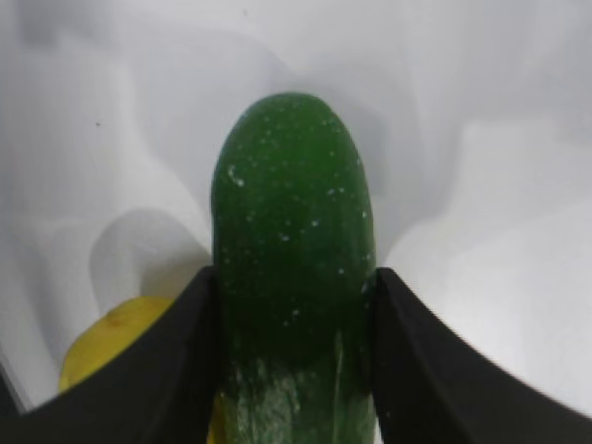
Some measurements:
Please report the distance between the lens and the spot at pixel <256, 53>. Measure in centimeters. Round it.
12 cm.

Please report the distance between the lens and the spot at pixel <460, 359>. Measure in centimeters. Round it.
8 cm.

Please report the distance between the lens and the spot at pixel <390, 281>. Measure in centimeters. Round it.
11 cm.

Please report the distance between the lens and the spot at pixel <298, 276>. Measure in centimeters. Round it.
10 cm.

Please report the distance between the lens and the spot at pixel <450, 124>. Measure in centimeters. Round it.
12 cm.

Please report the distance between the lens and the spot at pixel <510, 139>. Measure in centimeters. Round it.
12 cm.

